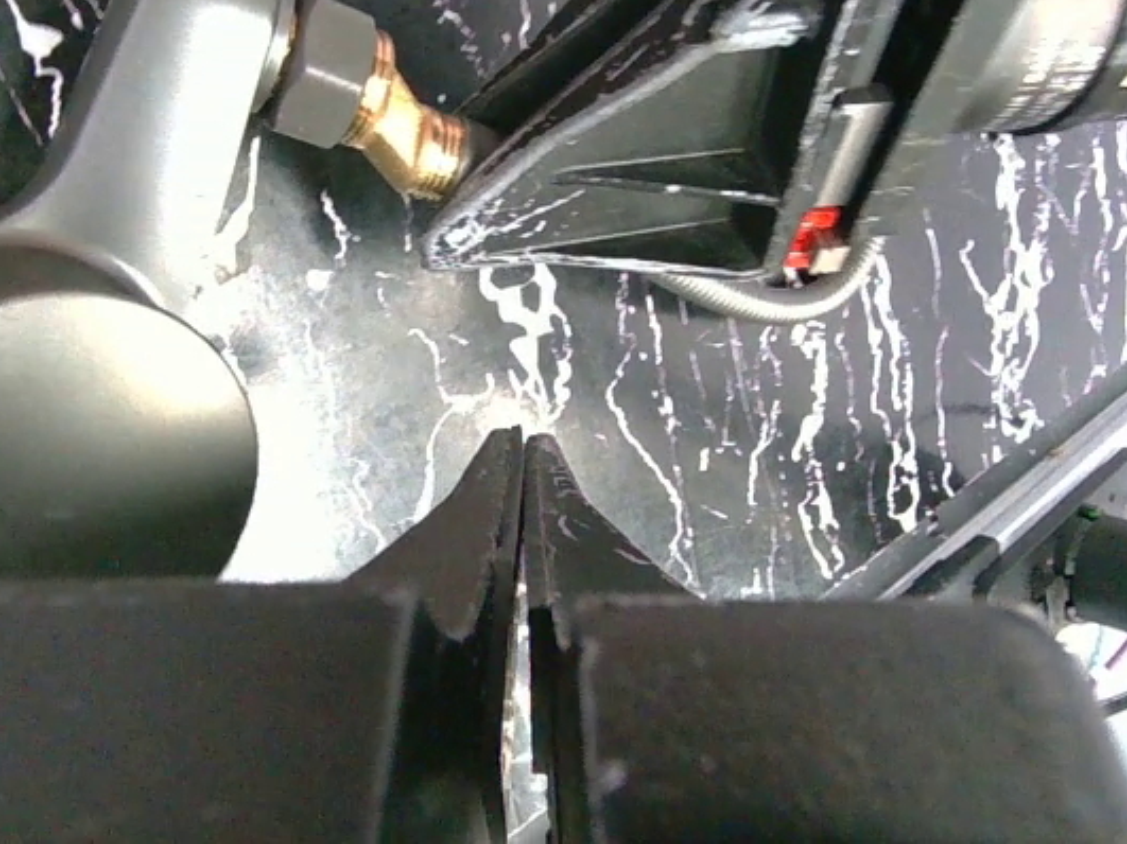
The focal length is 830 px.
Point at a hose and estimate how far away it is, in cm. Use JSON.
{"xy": [771, 304], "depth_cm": 31.9}
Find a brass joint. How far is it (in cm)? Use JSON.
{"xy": [412, 143], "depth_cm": 17.5}
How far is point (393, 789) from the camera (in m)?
0.034
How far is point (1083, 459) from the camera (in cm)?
49.7
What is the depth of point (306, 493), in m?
0.224
